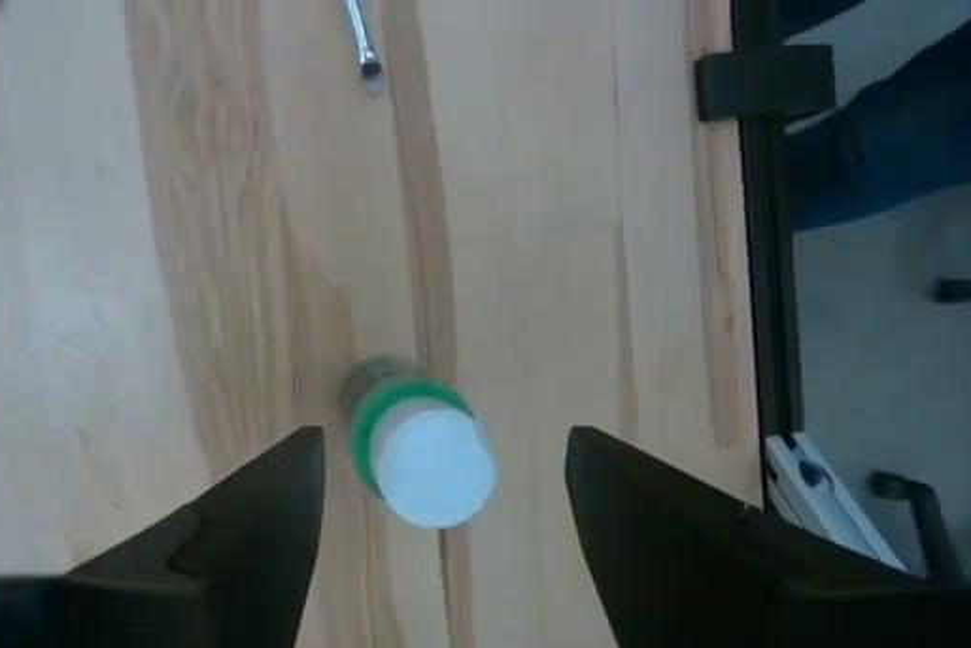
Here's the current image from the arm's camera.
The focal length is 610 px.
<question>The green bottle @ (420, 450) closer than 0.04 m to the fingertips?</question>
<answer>yes</answer>
